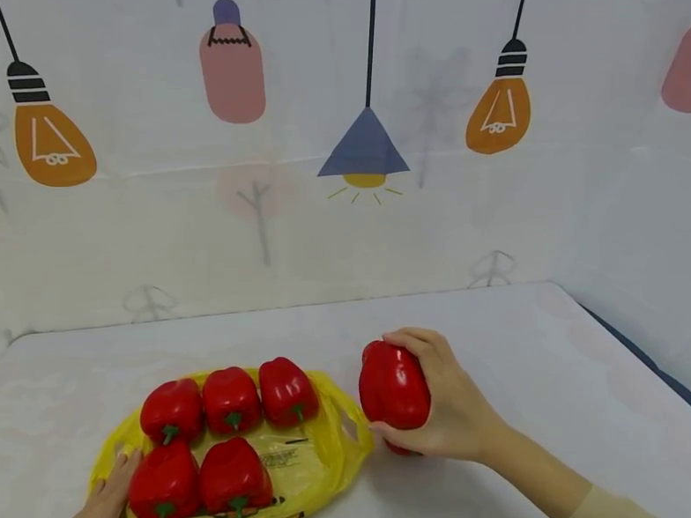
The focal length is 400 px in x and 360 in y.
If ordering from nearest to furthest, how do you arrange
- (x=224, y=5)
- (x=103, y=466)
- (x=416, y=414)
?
1. (x=416, y=414)
2. (x=224, y=5)
3. (x=103, y=466)

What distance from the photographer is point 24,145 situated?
1.580 feet

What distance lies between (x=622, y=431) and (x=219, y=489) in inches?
20.18

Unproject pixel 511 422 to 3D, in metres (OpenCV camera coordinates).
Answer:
(0.217, 0.238, 0.569)

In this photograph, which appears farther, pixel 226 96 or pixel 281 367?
pixel 281 367

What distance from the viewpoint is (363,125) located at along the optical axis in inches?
21.98

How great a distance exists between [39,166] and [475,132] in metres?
0.61

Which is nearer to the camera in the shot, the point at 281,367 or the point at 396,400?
the point at 396,400

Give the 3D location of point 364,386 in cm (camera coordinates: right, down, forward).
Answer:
(1.8, 14.3, 42.0)

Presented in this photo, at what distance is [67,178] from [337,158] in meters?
0.38

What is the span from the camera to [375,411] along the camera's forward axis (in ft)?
1.32

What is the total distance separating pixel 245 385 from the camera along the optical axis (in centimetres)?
53.0

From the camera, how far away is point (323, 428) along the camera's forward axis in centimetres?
52.2

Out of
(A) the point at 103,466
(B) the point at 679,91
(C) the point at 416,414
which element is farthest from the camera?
(B) the point at 679,91

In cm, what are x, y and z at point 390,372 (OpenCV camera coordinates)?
(4.3, 12.4, 41.3)

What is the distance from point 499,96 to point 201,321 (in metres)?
0.63

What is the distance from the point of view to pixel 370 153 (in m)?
0.58

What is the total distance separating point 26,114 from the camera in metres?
0.46

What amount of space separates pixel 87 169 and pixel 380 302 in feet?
1.76

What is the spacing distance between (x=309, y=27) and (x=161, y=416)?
21.81 inches

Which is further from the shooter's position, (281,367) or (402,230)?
(402,230)

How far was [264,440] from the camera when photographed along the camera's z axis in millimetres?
526

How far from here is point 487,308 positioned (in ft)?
2.46
